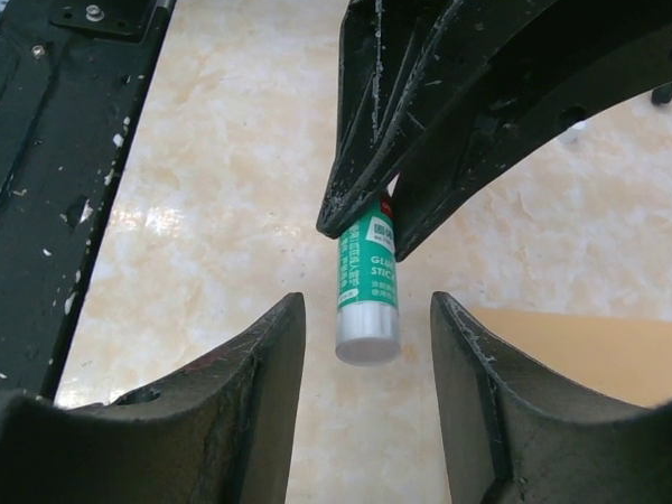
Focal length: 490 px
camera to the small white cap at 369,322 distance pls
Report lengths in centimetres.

roughly 14 centimetres

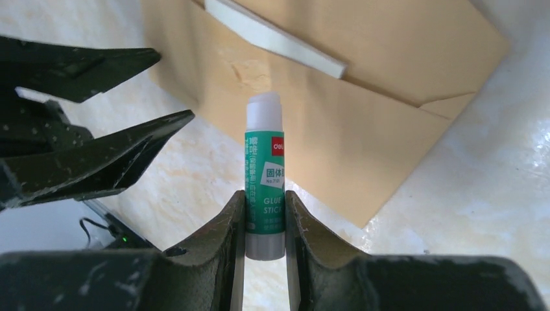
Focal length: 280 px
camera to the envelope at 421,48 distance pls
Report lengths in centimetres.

roughly 12 centimetres

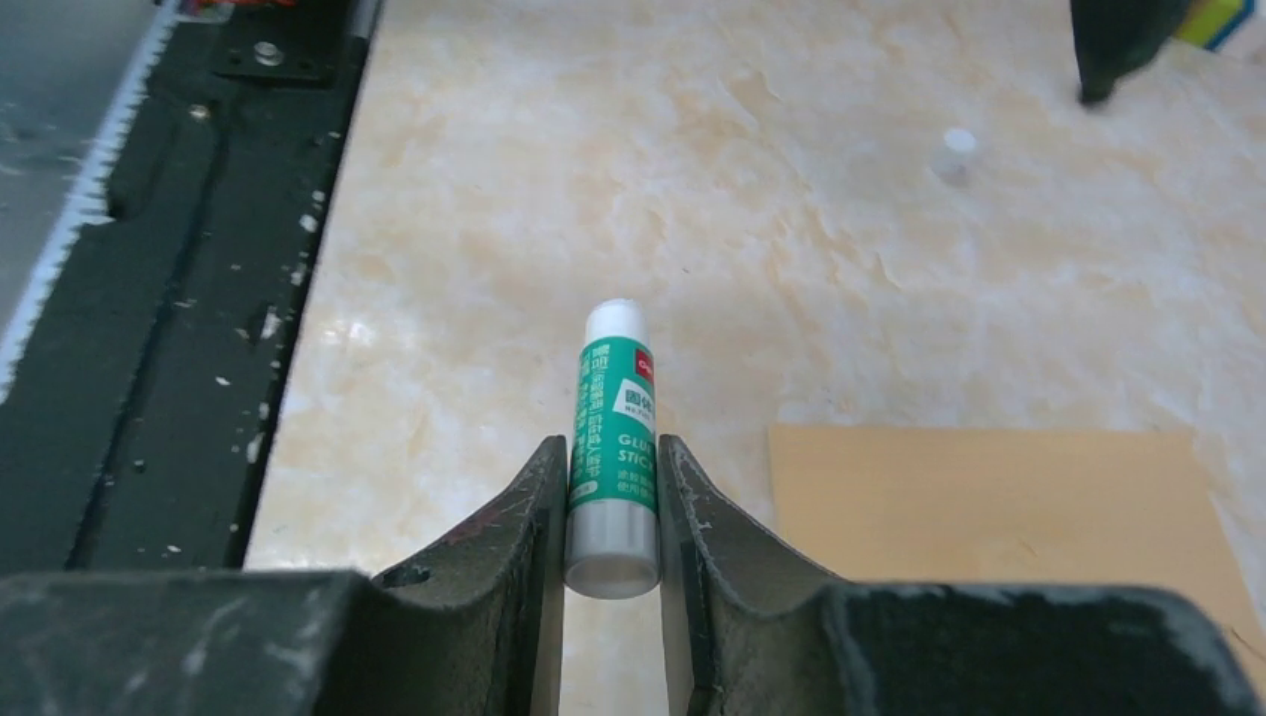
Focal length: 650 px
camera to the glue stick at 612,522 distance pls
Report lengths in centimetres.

roughly 12 centimetres

